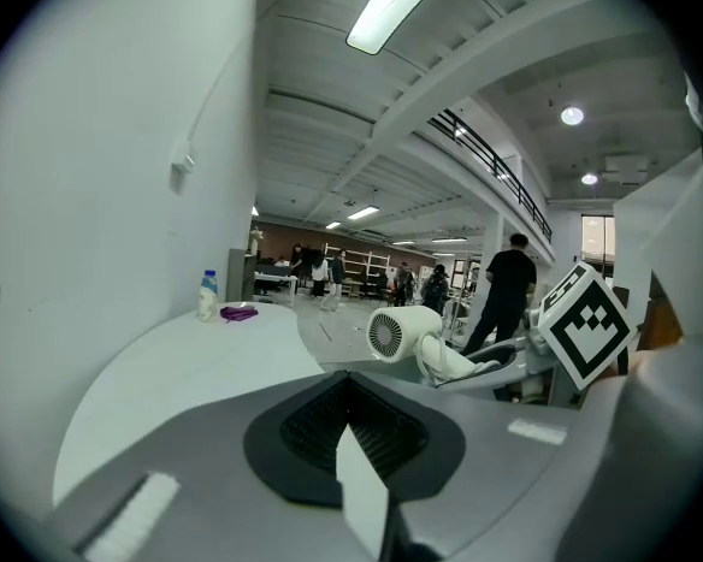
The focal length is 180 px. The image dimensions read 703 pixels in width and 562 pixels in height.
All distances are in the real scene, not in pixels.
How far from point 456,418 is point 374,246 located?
5.833m

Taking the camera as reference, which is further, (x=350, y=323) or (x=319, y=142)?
(x=350, y=323)

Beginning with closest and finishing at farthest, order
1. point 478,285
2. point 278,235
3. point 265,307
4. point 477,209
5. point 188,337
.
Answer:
point 188,337 < point 265,307 < point 478,285 < point 477,209 < point 278,235

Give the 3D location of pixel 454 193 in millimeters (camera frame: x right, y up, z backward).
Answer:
(1873, 1591, -2878)

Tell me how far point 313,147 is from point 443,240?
4179 millimetres

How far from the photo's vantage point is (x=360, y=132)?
159.5cm

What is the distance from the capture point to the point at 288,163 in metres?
2.619

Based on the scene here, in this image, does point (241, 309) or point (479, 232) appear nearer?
point (241, 309)

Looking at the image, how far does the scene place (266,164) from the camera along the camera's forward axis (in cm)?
263.9

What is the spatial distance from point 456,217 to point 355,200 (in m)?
2.422

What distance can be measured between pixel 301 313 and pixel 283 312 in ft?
10.930

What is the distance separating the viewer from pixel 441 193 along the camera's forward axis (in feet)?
9.840

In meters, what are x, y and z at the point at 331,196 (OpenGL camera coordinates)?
(-0.432, 1.886, -3.819)

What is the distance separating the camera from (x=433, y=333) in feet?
0.766

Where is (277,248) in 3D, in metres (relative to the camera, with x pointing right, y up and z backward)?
(-2.203, 0.979, -5.120)

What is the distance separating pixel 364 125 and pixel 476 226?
13.046 ft

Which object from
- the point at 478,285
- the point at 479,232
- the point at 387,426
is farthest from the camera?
the point at 479,232

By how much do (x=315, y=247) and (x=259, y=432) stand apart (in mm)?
5655

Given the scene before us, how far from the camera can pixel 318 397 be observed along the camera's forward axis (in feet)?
0.251

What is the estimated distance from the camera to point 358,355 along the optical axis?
2.594m

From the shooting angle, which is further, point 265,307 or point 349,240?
point 349,240

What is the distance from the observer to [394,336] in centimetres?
22.5

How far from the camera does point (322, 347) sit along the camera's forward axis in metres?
2.666
